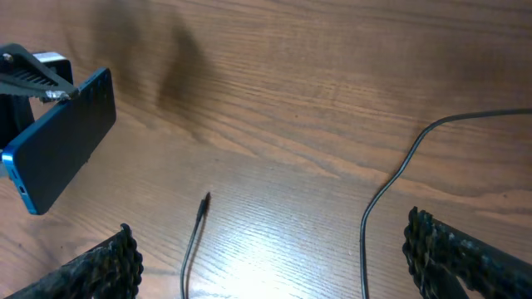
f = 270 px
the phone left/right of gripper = Left.
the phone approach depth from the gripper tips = 12.6 centimeters.
